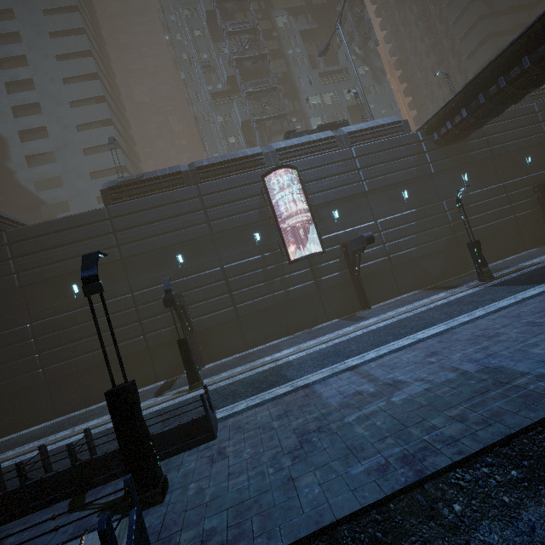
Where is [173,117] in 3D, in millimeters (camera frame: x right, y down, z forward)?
(-23732, -36974, 65188)

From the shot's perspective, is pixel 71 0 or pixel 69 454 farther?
pixel 71 0

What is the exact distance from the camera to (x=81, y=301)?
17.3 m

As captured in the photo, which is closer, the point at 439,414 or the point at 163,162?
the point at 439,414

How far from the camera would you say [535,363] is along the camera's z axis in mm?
6324

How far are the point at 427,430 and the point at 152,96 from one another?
83.5 meters

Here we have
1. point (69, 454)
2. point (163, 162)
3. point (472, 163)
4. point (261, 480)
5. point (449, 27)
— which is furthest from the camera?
point (163, 162)

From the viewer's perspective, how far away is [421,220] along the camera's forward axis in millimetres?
21250

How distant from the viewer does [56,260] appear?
56.1 ft

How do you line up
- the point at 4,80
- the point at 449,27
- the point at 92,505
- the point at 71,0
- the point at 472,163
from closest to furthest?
the point at 92,505
the point at 472,163
the point at 4,80
the point at 71,0
the point at 449,27

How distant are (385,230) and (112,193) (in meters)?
19.8

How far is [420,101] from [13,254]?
216ft

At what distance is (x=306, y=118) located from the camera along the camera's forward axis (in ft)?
119

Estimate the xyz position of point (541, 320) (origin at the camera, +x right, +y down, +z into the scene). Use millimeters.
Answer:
(8357, 1497, 8477)

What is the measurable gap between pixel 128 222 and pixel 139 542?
56.9 feet

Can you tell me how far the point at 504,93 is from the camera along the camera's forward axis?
16.4m

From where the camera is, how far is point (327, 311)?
1955 cm

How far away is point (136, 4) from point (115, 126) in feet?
214

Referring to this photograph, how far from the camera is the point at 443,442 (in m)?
4.82

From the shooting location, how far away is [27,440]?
44.6 ft

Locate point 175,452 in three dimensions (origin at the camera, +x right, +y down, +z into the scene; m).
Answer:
(-2.62, 4.89, 7.39)

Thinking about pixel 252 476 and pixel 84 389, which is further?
pixel 84 389

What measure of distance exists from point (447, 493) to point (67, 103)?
44.9m
